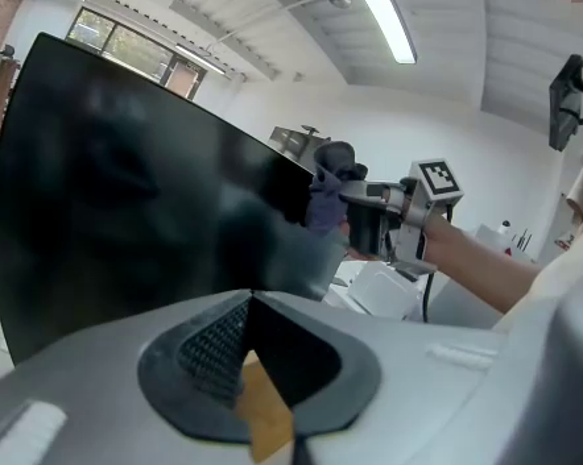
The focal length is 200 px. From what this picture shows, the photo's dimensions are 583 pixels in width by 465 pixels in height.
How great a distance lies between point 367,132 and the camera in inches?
88.10

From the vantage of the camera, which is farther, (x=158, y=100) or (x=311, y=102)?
(x=311, y=102)

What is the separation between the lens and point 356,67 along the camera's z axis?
85.34 inches

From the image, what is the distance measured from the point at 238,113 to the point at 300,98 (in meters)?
1.70

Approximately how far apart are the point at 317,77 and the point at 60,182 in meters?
3.66

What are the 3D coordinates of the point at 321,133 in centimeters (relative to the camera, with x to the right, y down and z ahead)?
(46.0, -135.7, 260.4)

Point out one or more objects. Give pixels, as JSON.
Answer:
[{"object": "black monitor screen", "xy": [124, 204]}]

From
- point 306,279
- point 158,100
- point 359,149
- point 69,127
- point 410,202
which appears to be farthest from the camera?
point 359,149

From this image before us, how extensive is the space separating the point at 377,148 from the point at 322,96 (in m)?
1.26

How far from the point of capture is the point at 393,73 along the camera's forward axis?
1925 millimetres

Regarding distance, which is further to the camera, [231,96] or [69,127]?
[231,96]

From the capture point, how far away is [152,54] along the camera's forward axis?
2.59m

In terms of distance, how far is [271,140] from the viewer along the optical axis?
8.389 feet

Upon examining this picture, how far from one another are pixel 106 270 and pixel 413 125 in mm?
2638

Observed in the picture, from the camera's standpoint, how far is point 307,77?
280.0 centimetres

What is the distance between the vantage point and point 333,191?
0.29 metres

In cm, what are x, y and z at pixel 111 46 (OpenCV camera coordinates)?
(-359.8, -385.6, 191.7)

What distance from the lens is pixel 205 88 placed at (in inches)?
146.22
